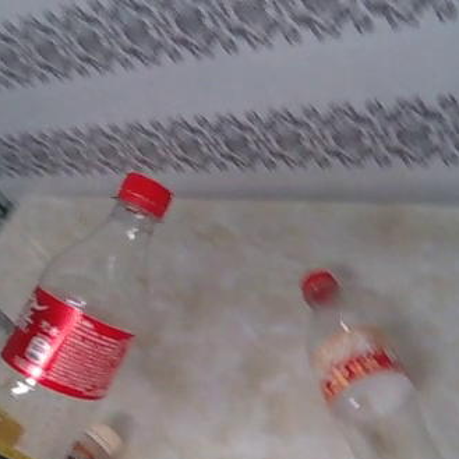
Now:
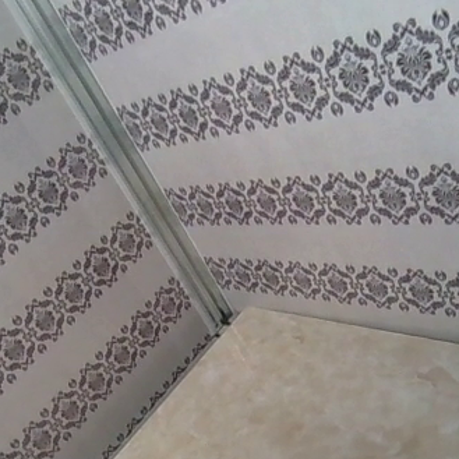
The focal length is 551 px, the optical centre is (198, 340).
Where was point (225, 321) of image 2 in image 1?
[5, 215]
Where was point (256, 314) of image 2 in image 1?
[35, 203]
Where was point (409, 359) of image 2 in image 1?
[188, 221]
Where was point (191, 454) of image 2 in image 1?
out of view
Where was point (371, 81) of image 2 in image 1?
out of view
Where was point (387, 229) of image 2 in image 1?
[140, 74]
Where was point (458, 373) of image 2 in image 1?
[234, 227]
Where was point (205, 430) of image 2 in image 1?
out of view
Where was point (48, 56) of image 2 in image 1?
out of view
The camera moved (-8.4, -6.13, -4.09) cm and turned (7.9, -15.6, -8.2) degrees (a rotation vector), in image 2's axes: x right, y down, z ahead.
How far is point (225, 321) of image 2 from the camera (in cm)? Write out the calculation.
Same point in image 1: (5, 215)
Lens distortion: small
Corrected for the turn = (5, 215) rotated by (-7.9, 15.6, 8.2) degrees = (177, 283)
Disparity in x = 177 - 225 = -48 px
Pixels from centre = 177 - 198 = -21 px
Depth = (focal length × move right - pixels from centre × move ahead) / disparity = (551 × (-8.4) - (-21) × (-4.09)) / (-48) = (-4628.4 - 85.89) / (-48) = -4714.29 / (-48) = 98.2 cm
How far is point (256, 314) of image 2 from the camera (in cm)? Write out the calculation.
Same point in image 1: (35, 203)
Lens distortion: small
Corrected for the turn = (35, 203) rotated by (-7.9, 15.6, 8.2) degrees = (206, 275)
Disparity in x = 206 - 256 = -50 px
Pixels from centre = 206 - 198 = 8 px
Depth = (focal length × move right - pixels from centre × move ahead) / disparity = (551 × (-8.4) - 8 × (-4.09)) / (-50) = (-4628.4 - (-32.72)) / (-50) = -4595.68 / (-50) = 91.9 cm
